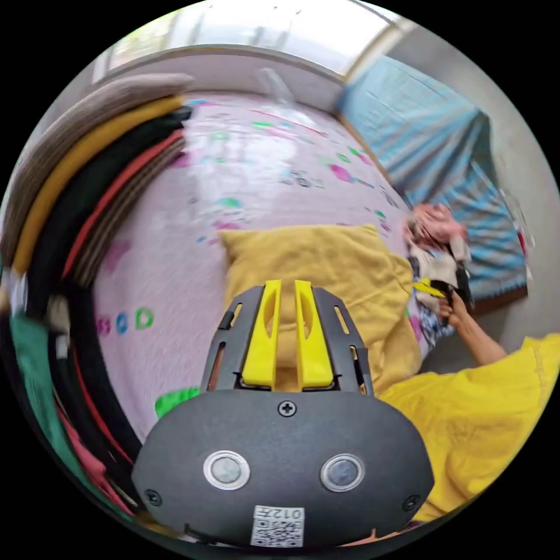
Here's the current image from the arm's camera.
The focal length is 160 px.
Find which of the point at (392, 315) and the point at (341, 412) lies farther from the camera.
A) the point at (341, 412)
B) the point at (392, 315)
B

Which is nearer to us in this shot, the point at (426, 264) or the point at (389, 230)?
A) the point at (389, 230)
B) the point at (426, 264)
B

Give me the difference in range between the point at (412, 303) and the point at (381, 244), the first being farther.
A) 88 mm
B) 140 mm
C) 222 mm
B

